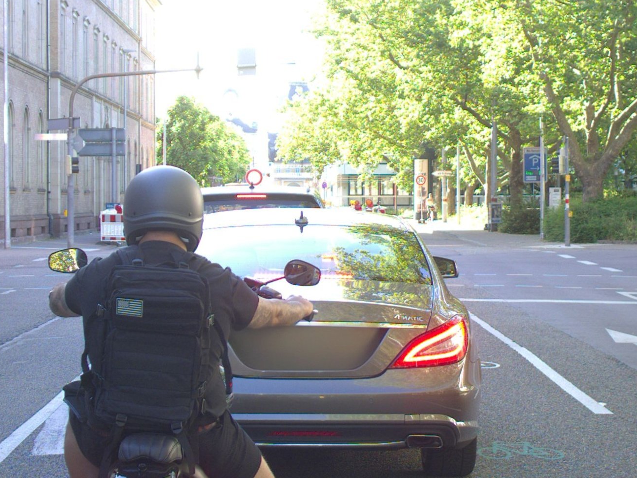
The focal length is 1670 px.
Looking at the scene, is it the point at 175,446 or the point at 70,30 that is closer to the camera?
the point at 175,446

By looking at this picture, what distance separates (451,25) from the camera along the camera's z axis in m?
70.0

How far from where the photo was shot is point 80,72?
6335 centimetres

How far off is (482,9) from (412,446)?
51953 millimetres

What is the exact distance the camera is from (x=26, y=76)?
2099 inches

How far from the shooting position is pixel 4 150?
48.9 meters

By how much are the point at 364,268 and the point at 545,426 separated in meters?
3.02

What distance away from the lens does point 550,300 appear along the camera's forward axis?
24.9 m

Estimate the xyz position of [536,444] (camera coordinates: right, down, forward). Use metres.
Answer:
(1.35, 1.27, 10.38)

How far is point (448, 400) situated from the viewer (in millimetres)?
7957

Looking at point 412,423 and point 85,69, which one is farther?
point 85,69

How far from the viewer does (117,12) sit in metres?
74.3

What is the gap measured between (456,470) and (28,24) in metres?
46.8

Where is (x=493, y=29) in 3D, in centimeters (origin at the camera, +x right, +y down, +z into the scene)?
(620, -738, 5934)

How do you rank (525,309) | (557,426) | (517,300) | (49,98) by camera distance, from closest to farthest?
(557,426)
(525,309)
(517,300)
(49,98)

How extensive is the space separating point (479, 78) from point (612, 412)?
58567 millimetres

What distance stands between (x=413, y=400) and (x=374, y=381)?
0.78ft

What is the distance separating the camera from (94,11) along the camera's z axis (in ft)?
218

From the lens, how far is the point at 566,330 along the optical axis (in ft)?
63.3

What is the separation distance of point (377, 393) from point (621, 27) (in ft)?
143

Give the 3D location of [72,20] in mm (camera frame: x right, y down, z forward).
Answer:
(-8918, -7869, 60603)

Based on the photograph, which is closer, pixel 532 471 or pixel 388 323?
pixel 388 323

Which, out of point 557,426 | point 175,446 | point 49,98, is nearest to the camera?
point 175,446
